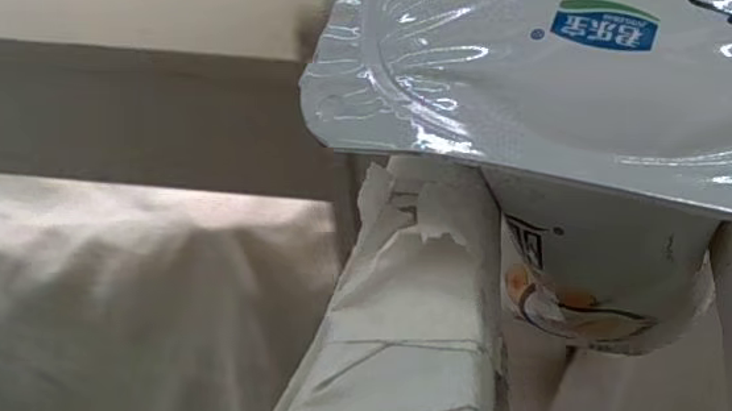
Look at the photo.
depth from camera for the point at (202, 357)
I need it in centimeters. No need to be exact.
77
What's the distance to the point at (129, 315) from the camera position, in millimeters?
780
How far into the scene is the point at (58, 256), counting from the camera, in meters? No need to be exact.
0.79
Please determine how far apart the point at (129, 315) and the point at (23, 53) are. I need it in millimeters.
364
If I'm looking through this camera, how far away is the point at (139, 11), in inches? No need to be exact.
18
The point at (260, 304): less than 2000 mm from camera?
yep
